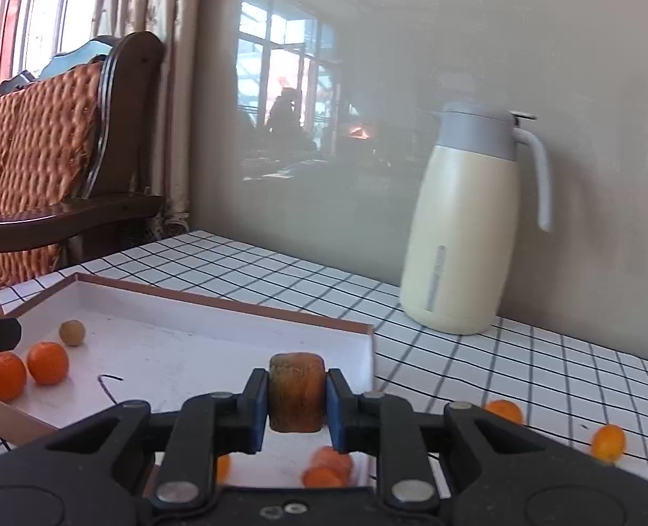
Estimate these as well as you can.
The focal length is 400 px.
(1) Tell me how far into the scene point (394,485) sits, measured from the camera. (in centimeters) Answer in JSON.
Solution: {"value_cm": 5.8}
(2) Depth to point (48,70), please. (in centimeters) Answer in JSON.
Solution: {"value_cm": 80.4}
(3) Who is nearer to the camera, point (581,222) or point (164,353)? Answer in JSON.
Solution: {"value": "point (164,353)"}
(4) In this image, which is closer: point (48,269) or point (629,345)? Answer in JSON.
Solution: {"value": "point (629,345)"}
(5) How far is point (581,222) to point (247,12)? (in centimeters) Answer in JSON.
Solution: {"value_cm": 67.8}
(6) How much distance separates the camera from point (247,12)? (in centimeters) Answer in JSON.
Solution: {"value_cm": 64.9}
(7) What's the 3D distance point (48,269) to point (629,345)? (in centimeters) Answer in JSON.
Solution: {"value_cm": 103.3}
